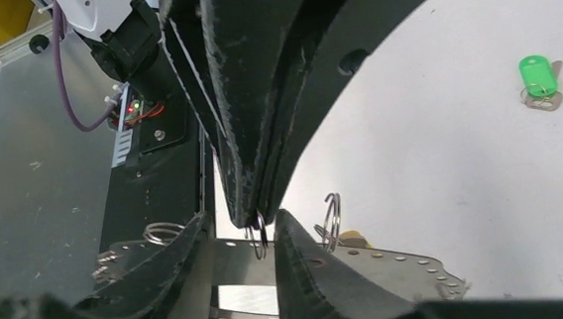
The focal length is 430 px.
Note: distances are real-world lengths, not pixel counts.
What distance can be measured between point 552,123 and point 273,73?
1.132 ft

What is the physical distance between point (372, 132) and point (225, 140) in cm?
30.2

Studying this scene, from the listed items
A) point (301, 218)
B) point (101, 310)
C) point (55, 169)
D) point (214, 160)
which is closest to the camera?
point (101, 310)

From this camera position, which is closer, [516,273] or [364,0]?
[364,0]

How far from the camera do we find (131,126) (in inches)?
22.52

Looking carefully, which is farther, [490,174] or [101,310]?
[490,174]

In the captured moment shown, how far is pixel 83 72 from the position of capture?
27.63 inches

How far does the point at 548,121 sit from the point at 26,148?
690 mm

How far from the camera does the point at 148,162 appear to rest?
20.67 inches

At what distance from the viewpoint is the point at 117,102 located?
23.74 inches

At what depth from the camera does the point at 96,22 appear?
454 millimetres

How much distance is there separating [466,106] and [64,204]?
1.615ft

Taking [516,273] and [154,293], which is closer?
[154,293]

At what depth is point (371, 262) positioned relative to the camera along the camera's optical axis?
0.18 m

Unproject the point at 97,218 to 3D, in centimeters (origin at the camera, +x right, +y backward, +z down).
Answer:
(-22.9, -51.2, 7.3)

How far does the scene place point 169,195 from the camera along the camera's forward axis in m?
0.48

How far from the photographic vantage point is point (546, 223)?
13.19 inches

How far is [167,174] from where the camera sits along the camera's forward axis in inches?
19.78

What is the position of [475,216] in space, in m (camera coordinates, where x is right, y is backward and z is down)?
(0.155, -0.356, 0.046)

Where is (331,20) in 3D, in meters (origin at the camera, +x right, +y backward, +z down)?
(0.011, -0.099, -0.032)

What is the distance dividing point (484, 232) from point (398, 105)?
148 mm

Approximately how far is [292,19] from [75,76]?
71.3 cm

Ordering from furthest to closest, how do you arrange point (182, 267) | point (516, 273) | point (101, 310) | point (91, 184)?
point (91, 184), point (516, 273), point (182, 267), point (101, 310)
